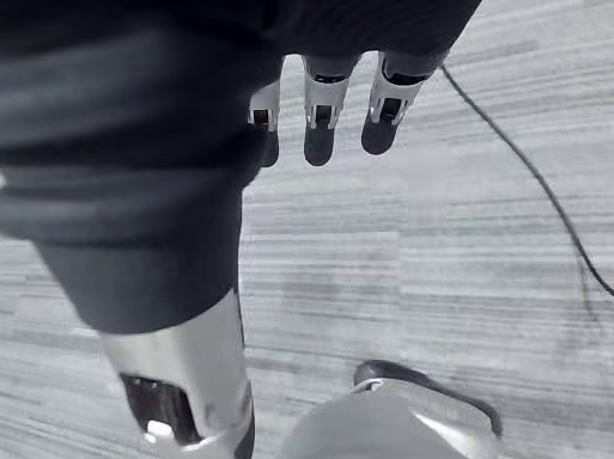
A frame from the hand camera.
> Tell me by how much point (x=555, y=5) is farther from the camera than point (x=505, y=427).
136 millimetres
> Tell me by how much point (x=261, y=184) is farther from the camera than point (x=535, y=196).
179 millimetres
> Give me the range from the camera to point (x=555, y=257).
531 millimetres
> Depth to point (x=285, y=375), please.
605 millimetres
> Camera distance of point (x=293, y=368)?
603 millimetres
